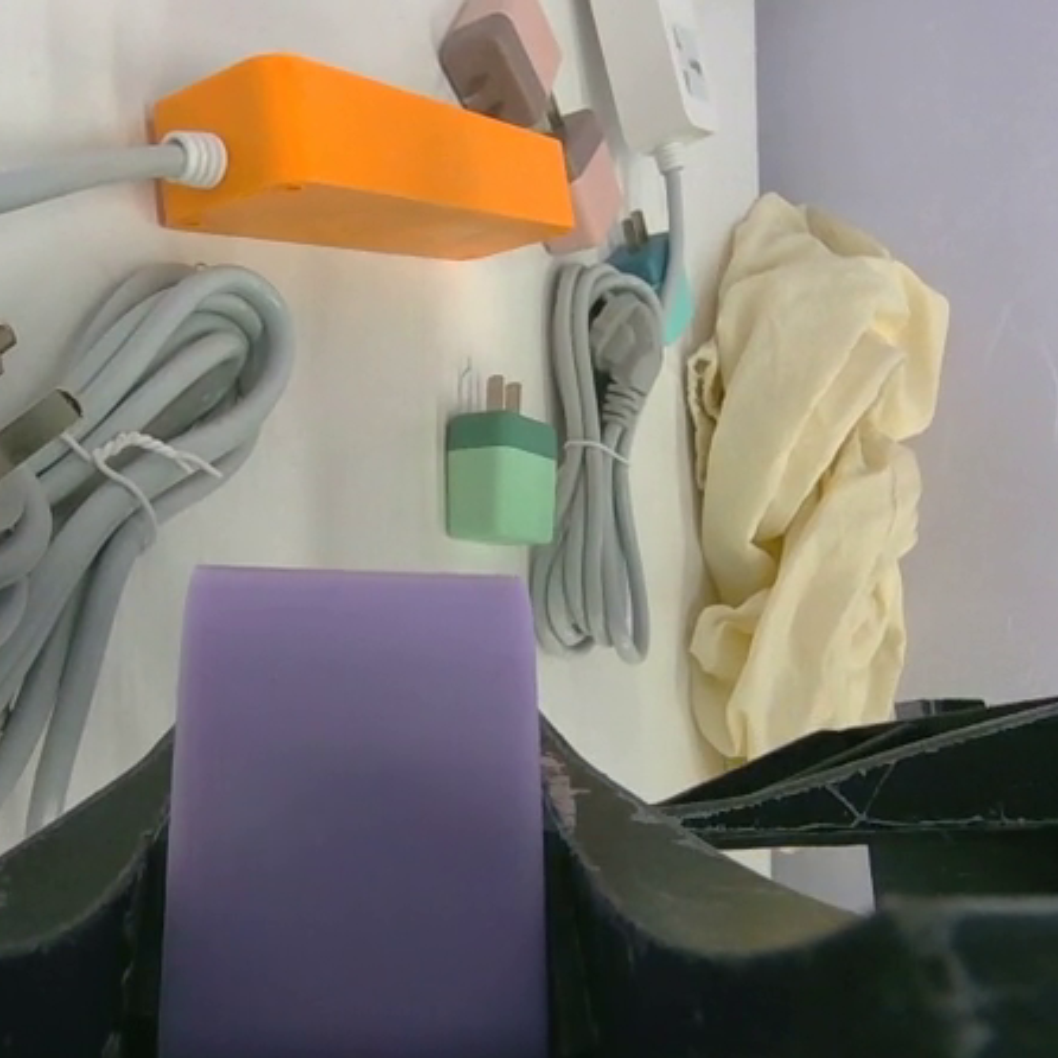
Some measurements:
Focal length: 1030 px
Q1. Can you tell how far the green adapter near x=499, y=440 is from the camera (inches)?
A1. 14.4 inches

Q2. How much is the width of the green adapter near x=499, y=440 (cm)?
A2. 4.1 centimeters

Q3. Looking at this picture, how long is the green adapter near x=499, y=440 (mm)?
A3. 64 millimeters

